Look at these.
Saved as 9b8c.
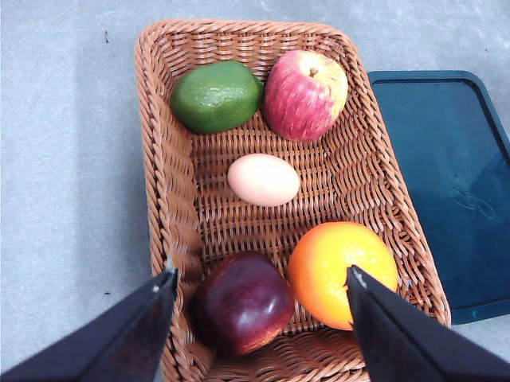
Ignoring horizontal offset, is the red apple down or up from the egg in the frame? up
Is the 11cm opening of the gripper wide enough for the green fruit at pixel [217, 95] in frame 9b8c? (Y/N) Y
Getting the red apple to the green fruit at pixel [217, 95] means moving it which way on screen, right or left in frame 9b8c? left
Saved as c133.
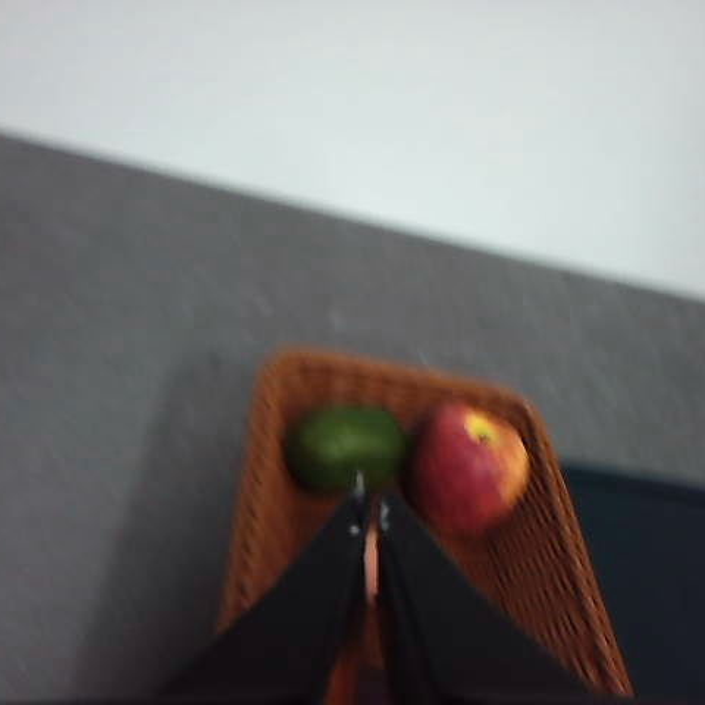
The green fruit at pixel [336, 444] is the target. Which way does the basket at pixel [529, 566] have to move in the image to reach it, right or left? left
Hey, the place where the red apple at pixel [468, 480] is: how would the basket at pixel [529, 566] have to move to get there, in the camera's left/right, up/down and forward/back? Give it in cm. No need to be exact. left: 4cm; up: 5cm; back: 1cm
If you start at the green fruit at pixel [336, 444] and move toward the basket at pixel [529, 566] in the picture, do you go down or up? down
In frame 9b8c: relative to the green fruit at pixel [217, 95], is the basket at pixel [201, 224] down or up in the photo down
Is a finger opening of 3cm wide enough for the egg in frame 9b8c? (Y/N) N
